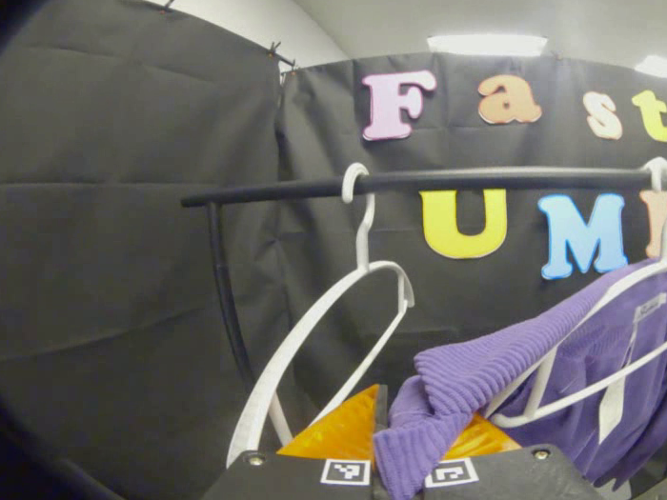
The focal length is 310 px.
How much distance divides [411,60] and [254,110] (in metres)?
0.675

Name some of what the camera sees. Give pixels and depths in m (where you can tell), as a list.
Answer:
- purple ribbed garment (655, 397)
- empty white hanger (331, 321)
- black rail (502, 180): 0.196 m

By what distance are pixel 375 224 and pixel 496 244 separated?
1.375ft

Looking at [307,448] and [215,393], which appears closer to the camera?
[307,448]

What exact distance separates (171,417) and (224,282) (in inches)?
26.12

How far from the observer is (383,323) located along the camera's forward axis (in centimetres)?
99.8

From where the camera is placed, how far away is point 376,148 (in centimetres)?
103.1

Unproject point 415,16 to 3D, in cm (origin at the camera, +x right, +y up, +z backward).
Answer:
(59.2, 228.5, -181.2)

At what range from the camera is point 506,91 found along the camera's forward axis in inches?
33.76

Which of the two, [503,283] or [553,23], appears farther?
[553,23]

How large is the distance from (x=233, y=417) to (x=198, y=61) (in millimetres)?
1355

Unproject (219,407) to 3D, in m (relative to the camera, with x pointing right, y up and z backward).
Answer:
(-0.375, -0.549, -0.780)

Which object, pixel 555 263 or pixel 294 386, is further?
pixel 294 386

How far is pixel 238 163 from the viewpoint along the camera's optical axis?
3.177 ft

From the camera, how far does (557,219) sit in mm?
809

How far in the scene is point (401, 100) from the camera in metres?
0.996

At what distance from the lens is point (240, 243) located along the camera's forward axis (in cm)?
93.0

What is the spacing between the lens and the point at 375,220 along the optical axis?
1.022 metres
